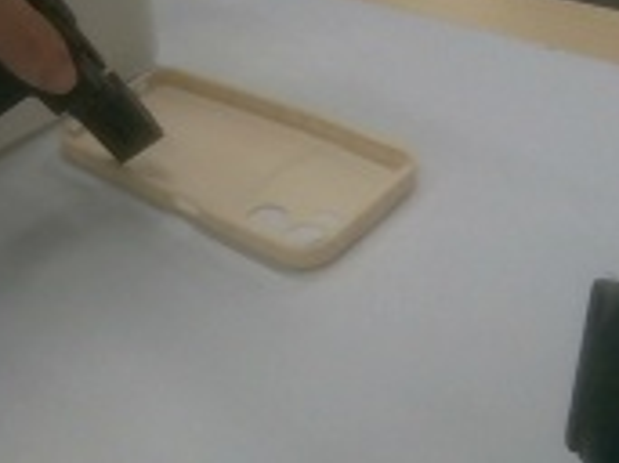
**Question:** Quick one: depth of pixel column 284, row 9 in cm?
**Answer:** 49.1 cm

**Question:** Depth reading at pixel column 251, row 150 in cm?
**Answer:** 37.7 cm

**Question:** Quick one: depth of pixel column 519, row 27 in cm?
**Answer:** 49.7 cm

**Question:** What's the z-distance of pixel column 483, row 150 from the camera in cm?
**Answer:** 36.6 cm

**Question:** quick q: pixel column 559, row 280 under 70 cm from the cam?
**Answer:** yes

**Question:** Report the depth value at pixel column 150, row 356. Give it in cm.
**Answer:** 28.1 cm

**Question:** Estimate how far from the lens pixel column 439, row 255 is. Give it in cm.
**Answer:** 31.5 cm

